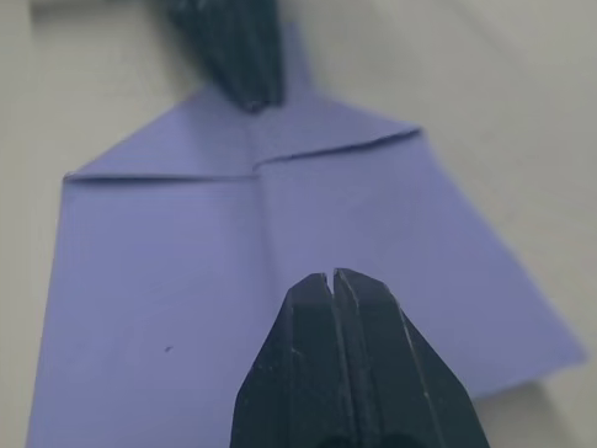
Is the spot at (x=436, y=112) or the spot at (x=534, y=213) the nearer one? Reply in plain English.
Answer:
The spot at (x=534, y=213), by the look of it.
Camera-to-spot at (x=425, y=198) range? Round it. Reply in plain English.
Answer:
5 in or so.
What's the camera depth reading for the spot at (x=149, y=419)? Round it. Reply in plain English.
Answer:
I'd estimate 4 in.
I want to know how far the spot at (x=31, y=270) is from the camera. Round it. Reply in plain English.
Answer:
The depth is 5 in.
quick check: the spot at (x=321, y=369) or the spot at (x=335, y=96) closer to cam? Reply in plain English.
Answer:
The spot at (x=321, y=369) sits closer.
